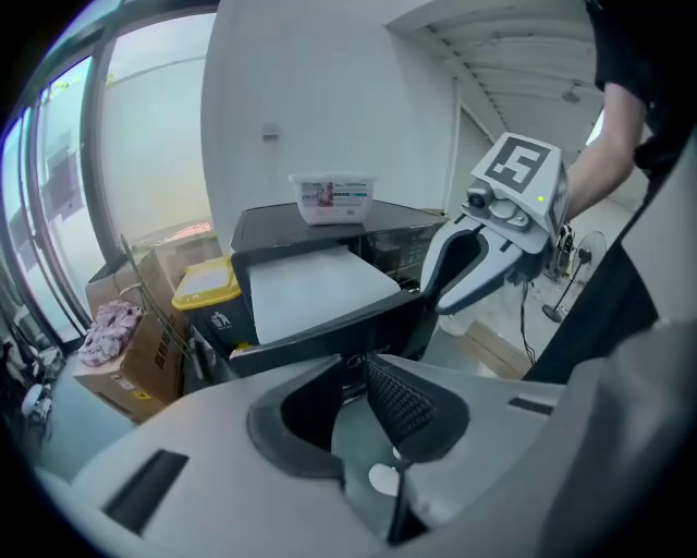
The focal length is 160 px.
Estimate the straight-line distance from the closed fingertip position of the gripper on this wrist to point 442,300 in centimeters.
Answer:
9.3

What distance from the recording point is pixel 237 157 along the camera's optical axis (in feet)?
2.126

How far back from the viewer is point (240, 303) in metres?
0.662

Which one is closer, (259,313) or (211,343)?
(259,313)

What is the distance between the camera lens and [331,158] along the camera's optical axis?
3.011 feet

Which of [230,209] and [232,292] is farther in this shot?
[230,209]

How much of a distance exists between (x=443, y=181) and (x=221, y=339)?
2.549 metres

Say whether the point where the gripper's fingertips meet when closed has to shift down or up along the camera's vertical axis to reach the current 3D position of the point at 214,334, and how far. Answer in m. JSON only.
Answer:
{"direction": "down", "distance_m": 0.251}

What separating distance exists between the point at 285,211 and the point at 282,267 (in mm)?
286

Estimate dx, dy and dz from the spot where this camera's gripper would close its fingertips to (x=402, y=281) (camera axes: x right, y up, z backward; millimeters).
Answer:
(118, 40, -278)

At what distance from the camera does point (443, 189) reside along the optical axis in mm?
1731

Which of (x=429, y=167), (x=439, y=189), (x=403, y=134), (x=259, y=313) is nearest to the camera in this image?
(x=259, y=313)

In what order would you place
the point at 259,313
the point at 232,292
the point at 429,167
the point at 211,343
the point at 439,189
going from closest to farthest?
1. the point at 259,313
2. the point at 232,292
3. the point at 211,343
4. the point at 429,167
5. the point at 439,189

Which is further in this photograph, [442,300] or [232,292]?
[232,292]

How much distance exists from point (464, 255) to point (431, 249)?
0.135 ft

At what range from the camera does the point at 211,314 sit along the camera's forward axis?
2.044ft

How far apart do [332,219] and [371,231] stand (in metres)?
0.079

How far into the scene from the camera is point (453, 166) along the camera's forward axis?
62.89 inches

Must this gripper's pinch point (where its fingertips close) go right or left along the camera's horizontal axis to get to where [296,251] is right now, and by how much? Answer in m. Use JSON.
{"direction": "left", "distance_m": 0.091}

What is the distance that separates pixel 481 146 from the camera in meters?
1.984

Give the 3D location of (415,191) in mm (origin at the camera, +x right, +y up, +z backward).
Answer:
(644, 845, -1463)

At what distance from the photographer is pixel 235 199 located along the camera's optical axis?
2.425 feet

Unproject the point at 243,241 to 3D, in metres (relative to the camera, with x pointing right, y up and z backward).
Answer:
(-0.176, 0.057, -0.238)

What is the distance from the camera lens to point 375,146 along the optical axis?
1.028 metres

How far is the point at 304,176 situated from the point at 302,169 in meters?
0.797

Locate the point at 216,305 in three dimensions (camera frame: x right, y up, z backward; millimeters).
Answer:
(-603, -133, -610)

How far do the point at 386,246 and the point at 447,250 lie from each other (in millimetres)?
159
